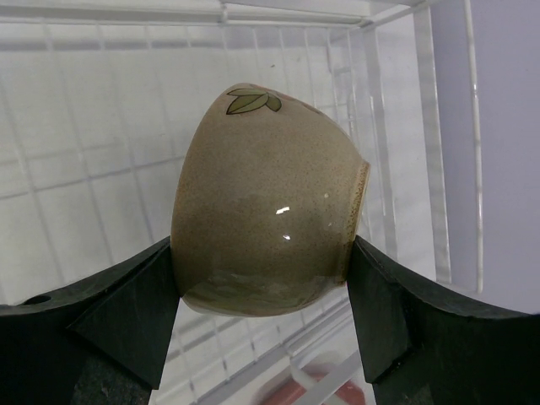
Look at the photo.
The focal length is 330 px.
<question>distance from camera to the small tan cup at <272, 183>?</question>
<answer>116 millimeters</answer>
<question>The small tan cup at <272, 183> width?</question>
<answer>68 millimeters</answer>
